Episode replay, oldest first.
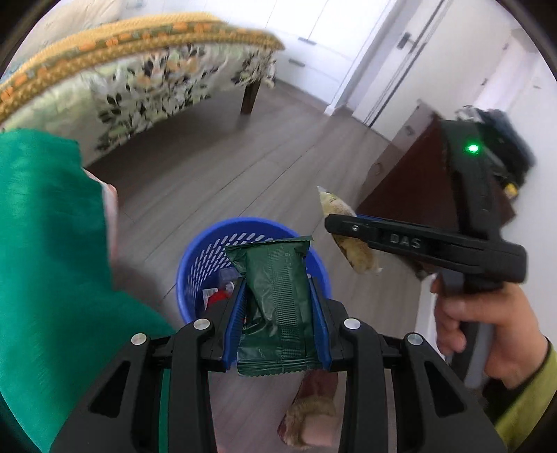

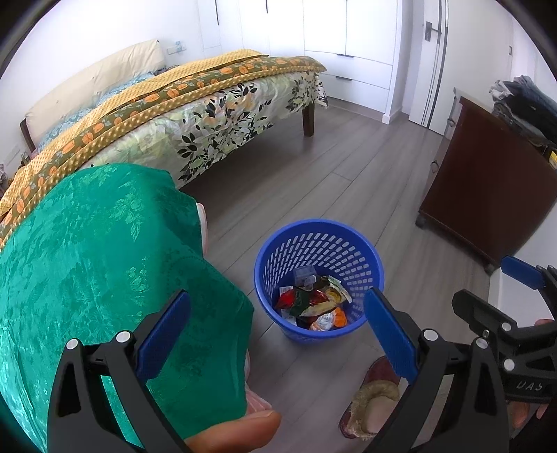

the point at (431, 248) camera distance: 68.5 centimeters.
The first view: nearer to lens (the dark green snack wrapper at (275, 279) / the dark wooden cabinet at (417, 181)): The dark green snack wrapper.
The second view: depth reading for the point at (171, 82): 75.6 centimeters.
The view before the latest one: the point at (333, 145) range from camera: 118.3 centimeters.
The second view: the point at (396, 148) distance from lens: 113.6 centimeters.
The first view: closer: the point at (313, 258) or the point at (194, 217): The point at (313, 258).
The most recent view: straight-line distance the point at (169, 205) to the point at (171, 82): 94.2 centimeters.
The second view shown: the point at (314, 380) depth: 46.9 centimeters.
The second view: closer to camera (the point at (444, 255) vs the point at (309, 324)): The point at (309, 324).
